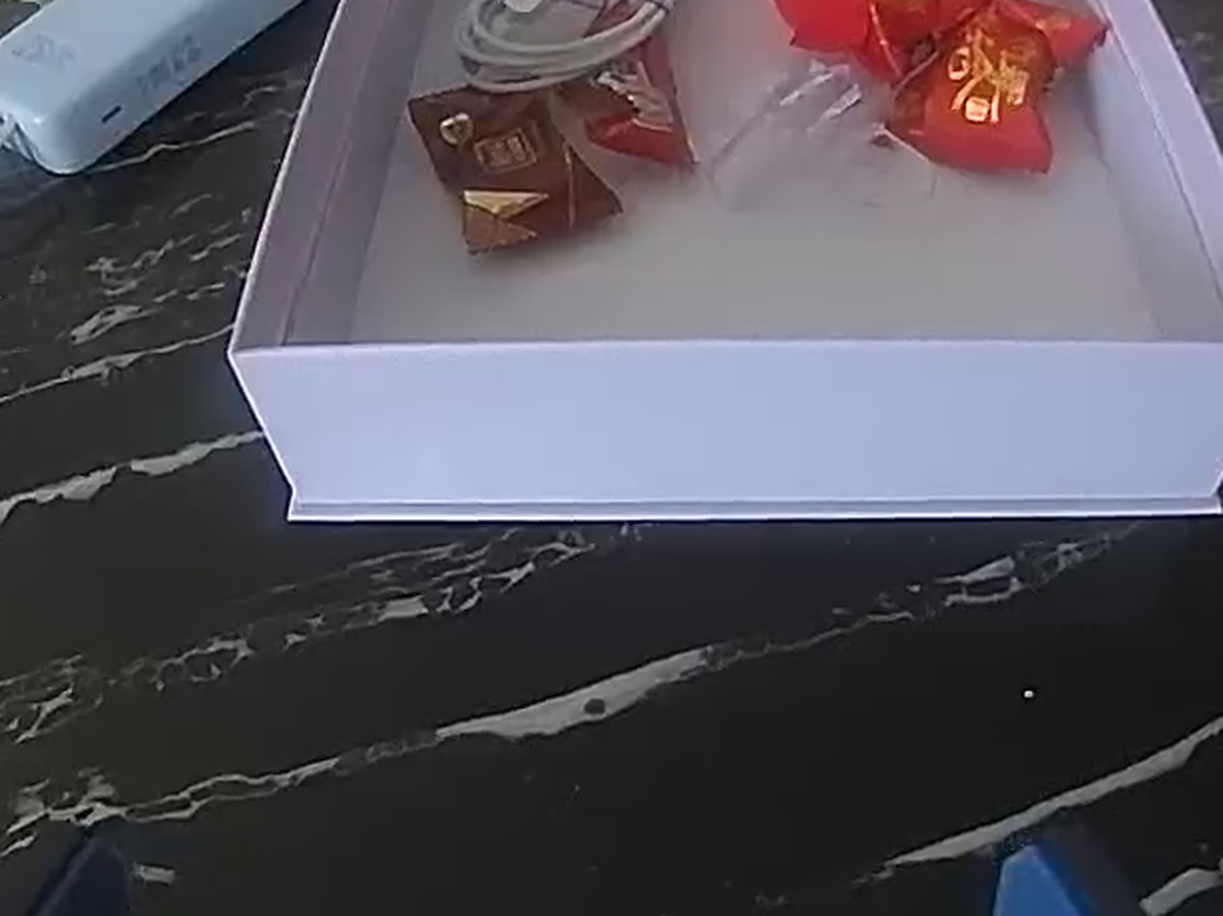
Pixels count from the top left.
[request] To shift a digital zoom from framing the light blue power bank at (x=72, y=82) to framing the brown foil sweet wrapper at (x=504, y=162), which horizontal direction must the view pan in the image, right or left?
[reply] right
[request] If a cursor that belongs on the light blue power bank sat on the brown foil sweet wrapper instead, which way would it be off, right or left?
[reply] right
